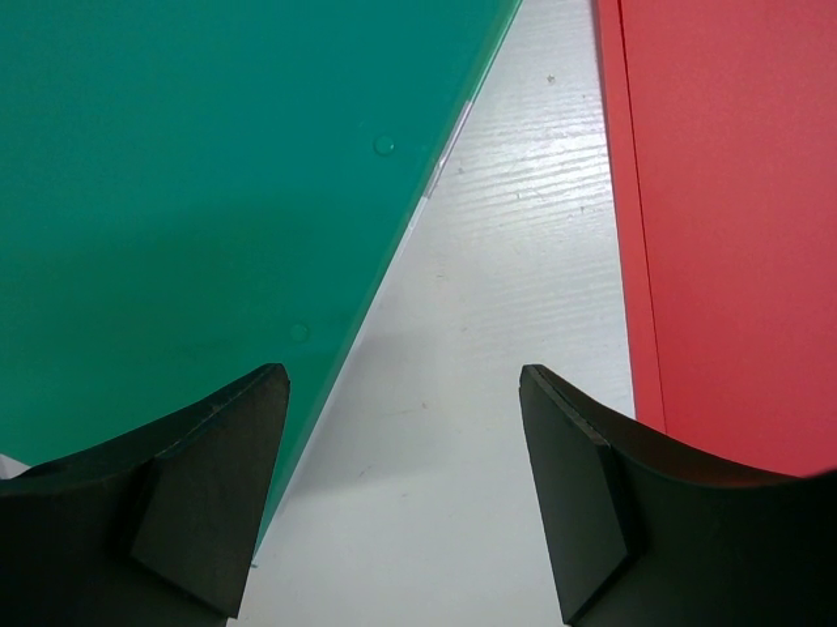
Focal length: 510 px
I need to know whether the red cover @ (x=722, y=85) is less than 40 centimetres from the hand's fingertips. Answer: Yes.
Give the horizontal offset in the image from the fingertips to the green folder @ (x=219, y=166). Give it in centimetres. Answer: Roughly 7.6 centimetres left.
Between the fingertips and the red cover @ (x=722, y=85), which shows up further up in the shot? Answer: In the shot, the red cover @ (x=722, y=85) appears further up.
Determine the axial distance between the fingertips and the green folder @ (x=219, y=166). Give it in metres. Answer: That'd be 0.096 metres.
